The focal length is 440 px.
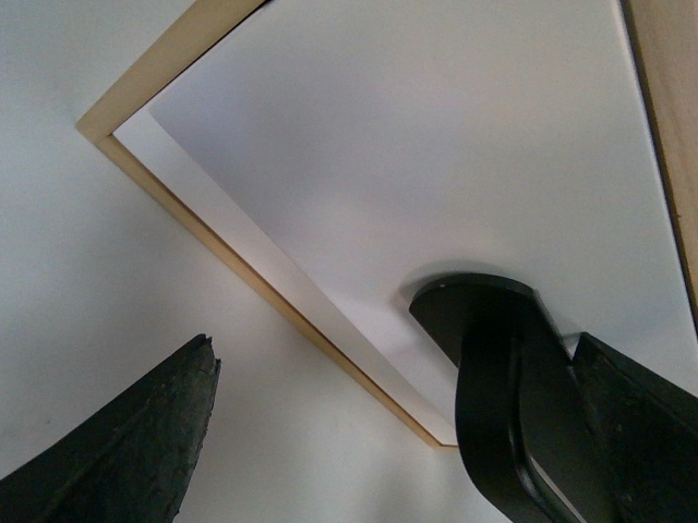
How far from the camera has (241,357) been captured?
0.752 ft

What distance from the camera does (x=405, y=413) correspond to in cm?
32.0

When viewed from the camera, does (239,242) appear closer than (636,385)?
No

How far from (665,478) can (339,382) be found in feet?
0.735

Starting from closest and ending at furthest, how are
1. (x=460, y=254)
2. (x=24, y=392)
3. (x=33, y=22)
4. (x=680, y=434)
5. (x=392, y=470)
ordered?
(x=680, y=434), (x=460, y=254), (x=24, y=392), (x=33, y=22), (x=392, y=470)

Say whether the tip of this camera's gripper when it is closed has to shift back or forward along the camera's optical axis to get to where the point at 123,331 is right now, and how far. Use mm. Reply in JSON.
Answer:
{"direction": "forward", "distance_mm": 83}

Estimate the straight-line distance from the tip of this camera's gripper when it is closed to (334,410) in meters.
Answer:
0.190

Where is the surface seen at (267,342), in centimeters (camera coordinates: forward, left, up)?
(24.5, 4.6, -4.2)

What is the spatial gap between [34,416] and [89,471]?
12.2 cm

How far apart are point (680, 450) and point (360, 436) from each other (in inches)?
9.46

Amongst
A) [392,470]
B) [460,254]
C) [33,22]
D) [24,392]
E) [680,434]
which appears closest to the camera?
[680,434]

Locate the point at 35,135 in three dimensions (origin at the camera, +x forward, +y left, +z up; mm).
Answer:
(174, 127, 53)

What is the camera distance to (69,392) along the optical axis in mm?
164

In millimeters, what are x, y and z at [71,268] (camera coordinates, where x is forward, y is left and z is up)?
(174, 111, 0)

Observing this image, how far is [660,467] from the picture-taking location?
74 mm

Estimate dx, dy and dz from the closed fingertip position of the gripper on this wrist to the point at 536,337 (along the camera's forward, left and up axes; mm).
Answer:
(11, -39, 0)

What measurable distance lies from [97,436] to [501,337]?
9.5cm

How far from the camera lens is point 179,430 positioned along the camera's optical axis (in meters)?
0.083

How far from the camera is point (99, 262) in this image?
0.183m

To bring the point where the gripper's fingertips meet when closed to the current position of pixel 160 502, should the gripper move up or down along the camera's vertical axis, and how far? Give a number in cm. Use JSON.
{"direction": "down", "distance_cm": 2.4}

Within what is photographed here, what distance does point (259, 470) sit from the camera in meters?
0.223

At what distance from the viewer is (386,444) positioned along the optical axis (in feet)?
1.023

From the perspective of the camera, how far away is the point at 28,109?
0.175m

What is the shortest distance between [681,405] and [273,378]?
0.201 meters

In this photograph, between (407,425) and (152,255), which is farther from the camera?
(407,425)

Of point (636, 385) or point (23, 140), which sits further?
point (23, 140)

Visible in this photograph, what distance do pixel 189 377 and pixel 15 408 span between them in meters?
0.111
